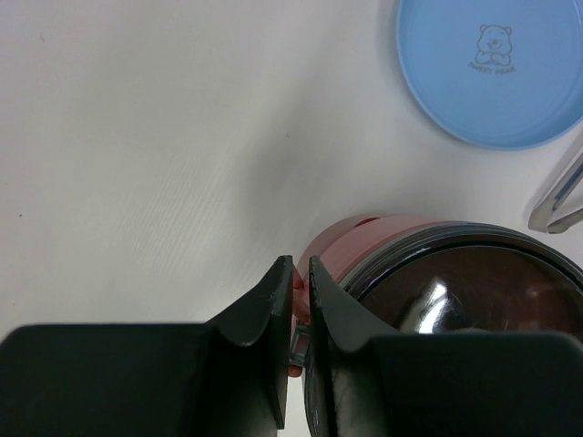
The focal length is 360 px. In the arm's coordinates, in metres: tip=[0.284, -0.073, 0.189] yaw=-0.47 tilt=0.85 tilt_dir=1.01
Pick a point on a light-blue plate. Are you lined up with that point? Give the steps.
Light-blue plate: at (493, 67)
Spot straight below the gripper: (281, 236)
Error right in the image ≈ 0.194 m
Error up in the image ≈ 0.155 m
Image right, in the arm's axes = (cos(yaw), sin(yaw)) = (cos(-0.47), sin(-0.47)) = (0.892, -0.453)
Image up, in the arm's axes = (-sin(yaw), cos(yaw)) = (0.453, 0.892)
Move = error right * image right + error up * image up = 0.194 * (0.892, -0.453) + 0.155 * (0.453, 0.892) = (0.243, 0.050) m
Goal = tip + move = (0.284, -0.073) + (0.243, 0.050) = (0.527, -0.023) m
Length of the move = sqrt(0.243^2 + 0.050^2) = 0.248 m
Lined up (within 0.02 m)? 0.248 >= 0.02, so no
